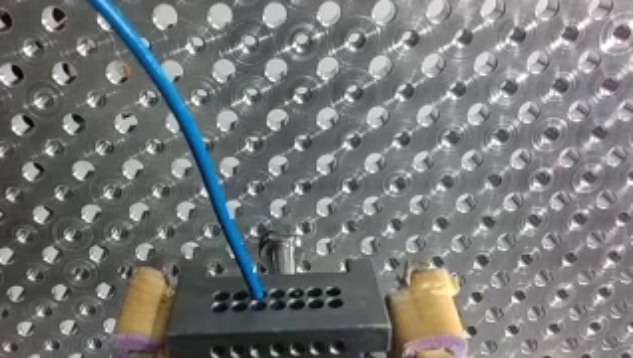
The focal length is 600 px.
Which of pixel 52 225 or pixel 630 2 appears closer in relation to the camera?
pixel 630 2

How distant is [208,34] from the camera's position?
222 millimetres

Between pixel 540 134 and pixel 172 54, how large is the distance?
149 millimetres

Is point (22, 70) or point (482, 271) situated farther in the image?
point (482, 271)

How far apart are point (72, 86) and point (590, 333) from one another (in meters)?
0.260

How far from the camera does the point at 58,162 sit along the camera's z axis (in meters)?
0.239

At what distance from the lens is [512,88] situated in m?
0.240

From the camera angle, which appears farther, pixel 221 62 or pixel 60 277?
pixel 60 277

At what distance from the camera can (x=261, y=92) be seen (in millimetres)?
233

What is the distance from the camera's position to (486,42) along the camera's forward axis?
0.761ft

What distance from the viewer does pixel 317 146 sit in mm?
244

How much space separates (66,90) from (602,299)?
25.4 cm

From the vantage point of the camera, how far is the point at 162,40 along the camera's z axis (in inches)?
8.74

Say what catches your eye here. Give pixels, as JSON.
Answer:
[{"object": "connector", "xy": [275, 323]}]

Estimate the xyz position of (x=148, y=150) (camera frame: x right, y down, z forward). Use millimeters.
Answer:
(-68, -12, 239)

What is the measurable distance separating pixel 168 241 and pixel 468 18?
151mm

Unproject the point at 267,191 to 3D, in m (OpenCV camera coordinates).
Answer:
(-0.021, 0.005, 0.251)

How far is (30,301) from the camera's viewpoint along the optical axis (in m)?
0.266
